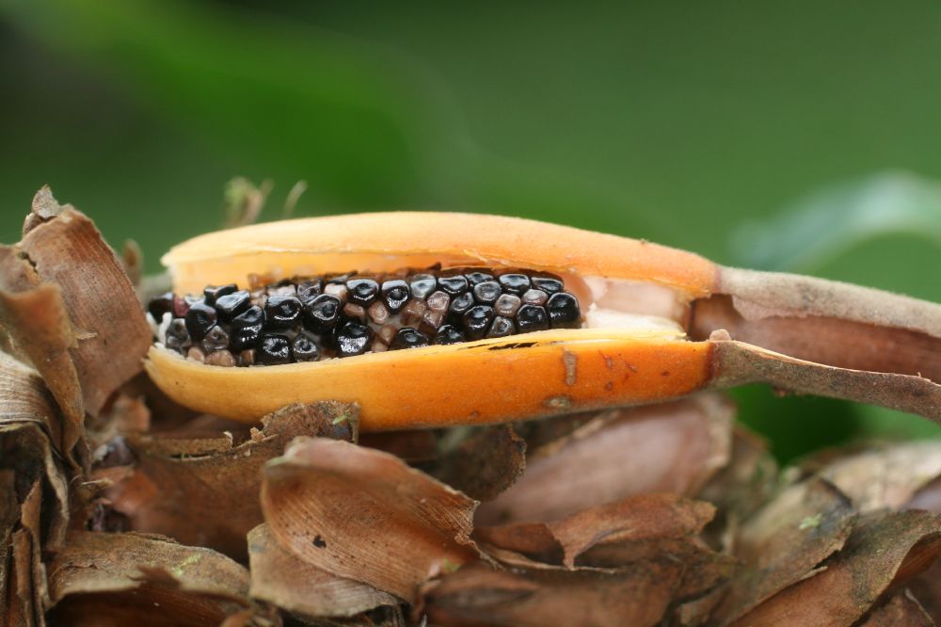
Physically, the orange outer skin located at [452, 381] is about 1.5 inches in length.
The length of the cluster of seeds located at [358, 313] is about 1.2 inches.
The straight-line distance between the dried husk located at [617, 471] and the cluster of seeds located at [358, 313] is 1.0 inches.
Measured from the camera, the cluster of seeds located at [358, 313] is 4.3 inches away.
